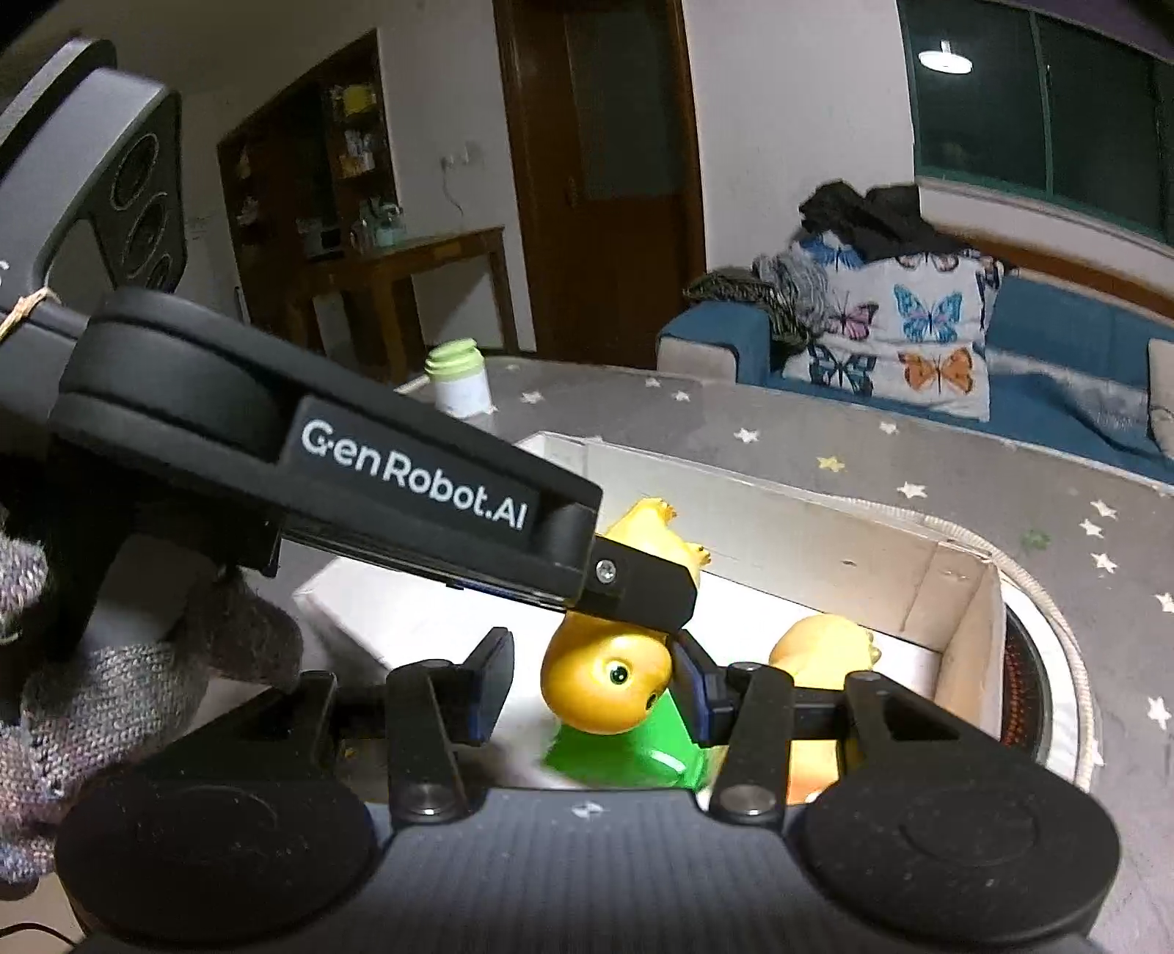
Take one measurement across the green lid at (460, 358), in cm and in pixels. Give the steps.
Real span ≈ 6.1 cm
Opposite edges: (425, 367), (480, 353)
Apparent span = √((480 - 425)² + (367 - 353)²) = 57 px
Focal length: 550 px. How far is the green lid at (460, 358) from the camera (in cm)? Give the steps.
Depth = focal length × real span / apparent span = 550 × 6.1 / 57 = 58.9 cm
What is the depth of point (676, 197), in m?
1.976
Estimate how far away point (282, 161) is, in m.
2.932
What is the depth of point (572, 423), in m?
0.534
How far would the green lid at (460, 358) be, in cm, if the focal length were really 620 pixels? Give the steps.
Depth = focal length × real span / apparent span = 620 × 6.1 / 57 = 66.4 cm
